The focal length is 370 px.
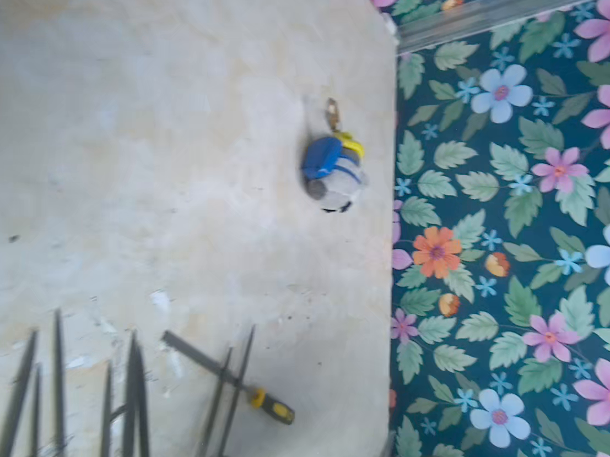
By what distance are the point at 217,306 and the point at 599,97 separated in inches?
24.17

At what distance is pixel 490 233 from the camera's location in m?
0.610

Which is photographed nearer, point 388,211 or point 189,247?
point 189,247

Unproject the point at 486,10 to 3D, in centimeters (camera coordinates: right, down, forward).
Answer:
(30.5, -33.8, 62.9)

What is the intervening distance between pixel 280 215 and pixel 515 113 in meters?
0.462

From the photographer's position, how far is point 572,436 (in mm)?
506

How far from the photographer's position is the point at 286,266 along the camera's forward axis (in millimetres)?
400

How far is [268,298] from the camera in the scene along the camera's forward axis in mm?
373

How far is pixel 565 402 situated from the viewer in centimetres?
51.7

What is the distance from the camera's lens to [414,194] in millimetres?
692

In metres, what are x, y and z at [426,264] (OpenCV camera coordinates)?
(0.226, 0.064, 0.665)

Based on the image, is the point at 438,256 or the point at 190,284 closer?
the point at 190,284

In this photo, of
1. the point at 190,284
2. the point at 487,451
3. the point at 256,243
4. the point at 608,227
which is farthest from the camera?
the point at 487,451

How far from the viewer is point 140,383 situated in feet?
0.853

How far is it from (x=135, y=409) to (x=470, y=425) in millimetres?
564

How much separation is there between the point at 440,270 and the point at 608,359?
0.277 m

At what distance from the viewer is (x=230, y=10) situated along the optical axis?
13.99 inches

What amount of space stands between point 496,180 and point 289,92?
39.9 cm

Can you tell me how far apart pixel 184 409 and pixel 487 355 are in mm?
512

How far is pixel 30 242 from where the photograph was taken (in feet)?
0.713

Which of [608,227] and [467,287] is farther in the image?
[467,287]

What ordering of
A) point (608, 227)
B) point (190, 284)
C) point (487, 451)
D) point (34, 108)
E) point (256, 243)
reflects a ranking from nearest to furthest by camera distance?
1. point (34, 108)
2. point (190, 284)
3. point (256, 243)
4. point (608, 227)
5. point (487, 451)

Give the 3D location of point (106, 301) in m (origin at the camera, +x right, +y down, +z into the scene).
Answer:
(-0.128, 0.046, 0.247)
